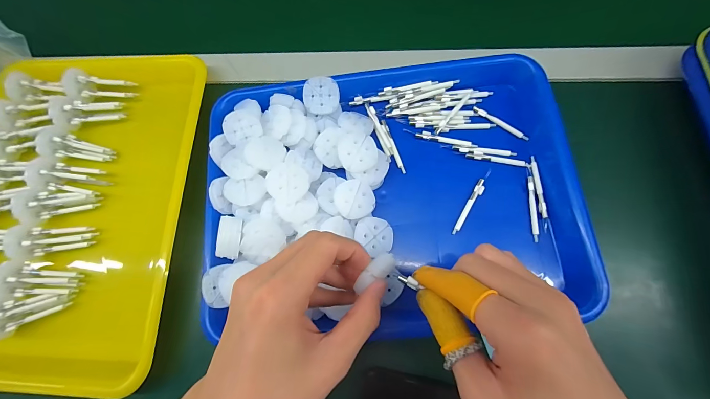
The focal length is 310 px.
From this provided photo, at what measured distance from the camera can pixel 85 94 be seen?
33.5 centimetres

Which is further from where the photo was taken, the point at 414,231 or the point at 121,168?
the point at 121,168

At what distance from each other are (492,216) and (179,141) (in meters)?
0.31

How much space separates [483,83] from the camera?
0.31 meters

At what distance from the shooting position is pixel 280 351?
157 millimetres

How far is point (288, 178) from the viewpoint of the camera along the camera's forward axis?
10.30 inches

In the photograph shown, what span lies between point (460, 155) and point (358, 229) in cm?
12.3

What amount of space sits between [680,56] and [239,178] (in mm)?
421

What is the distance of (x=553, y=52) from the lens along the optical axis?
0.35 metres

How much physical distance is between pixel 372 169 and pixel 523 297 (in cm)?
16.3

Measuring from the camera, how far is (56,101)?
12.56 inches

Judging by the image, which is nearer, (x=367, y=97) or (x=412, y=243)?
(x=412, y=243)

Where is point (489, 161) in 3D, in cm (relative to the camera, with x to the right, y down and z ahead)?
(12.8, -3.6, 29.1)

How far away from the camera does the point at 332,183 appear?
27.9cm

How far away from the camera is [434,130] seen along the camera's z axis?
30.2 cm

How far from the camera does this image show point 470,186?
0.28m

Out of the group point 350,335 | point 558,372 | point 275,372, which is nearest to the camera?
point 558,372

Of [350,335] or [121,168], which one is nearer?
[350,335]

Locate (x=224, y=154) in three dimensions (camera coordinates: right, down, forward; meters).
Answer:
(-0.122, -0.042, 0.287)

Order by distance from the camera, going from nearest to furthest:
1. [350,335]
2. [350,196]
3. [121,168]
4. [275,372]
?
[275,372], [350,335], [350,196], [121,168]

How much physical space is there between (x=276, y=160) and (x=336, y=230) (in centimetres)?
8.4

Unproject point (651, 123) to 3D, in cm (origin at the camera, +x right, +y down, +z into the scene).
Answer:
(29.2, -7.5, 30.1)
